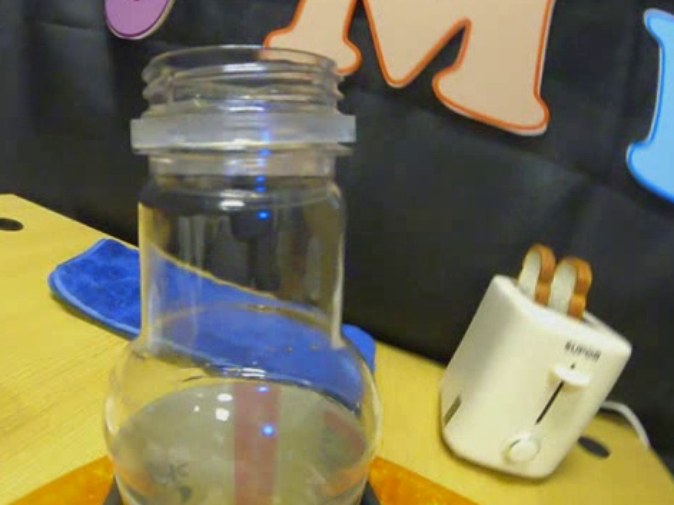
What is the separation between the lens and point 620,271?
0.528 metres

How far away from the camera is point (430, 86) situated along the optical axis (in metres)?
0.527

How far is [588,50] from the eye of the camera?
0.486 meters

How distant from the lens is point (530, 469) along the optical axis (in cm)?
34.4

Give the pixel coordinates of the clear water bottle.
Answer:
(242,401)

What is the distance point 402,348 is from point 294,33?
50.1 centimetres

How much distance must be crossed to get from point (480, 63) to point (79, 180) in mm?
623

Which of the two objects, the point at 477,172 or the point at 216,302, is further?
the point at 477,172

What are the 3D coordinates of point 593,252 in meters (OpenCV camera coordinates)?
(0.342, -0.001, 0.534)

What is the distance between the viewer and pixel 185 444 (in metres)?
0.080

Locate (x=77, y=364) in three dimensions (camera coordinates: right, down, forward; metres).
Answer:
(-0.212, 0.107, 0.324)

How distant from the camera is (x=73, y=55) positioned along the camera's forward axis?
57.8cm

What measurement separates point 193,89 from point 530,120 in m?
0.540

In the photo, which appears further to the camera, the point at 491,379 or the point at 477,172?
the point at 477,172

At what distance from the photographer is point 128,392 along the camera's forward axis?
0.087 m

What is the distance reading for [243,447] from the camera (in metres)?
0.081

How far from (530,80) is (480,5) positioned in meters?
0.130
